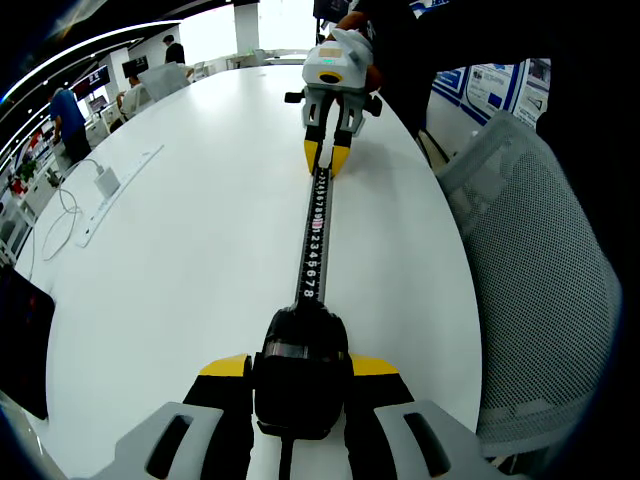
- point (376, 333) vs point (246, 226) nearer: point (376, 333)
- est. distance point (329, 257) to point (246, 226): 4.0in
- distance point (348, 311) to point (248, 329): 3.6in
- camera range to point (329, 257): 8.5in
